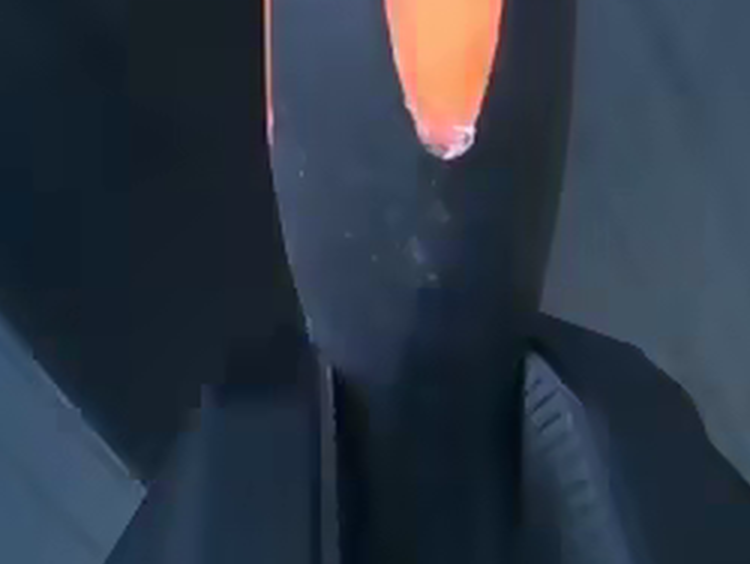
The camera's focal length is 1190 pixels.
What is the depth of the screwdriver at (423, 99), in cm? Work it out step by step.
Physical span: about 2.1 cm
Opposite edges: (271, 99), (568, 99)
Span in the image = 568 - 271 = 297 px
Depth = focal length * physical span / span in the image = 1190 * 2.1 / 297 = 8.4 cm
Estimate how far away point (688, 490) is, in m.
0.070
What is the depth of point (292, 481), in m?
0.070
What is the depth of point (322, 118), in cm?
8.3
